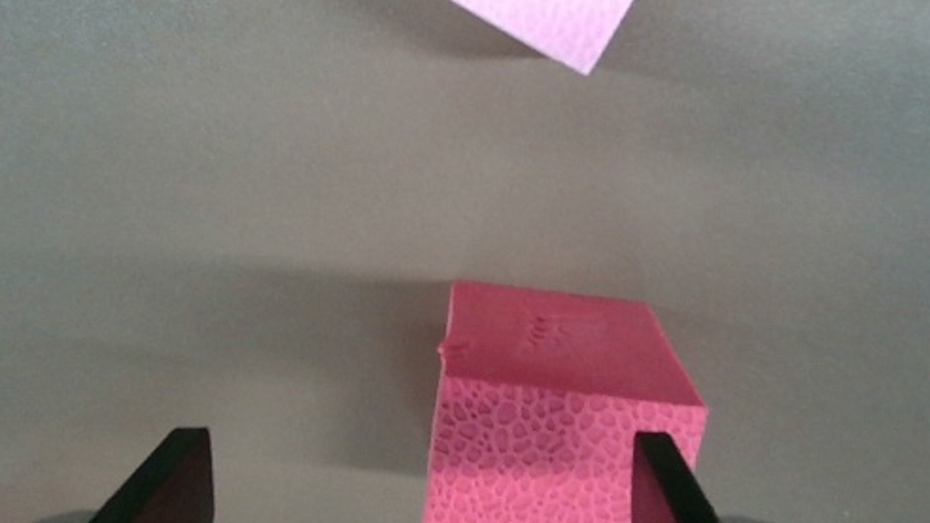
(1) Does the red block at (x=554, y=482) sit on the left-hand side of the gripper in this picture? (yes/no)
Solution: No.
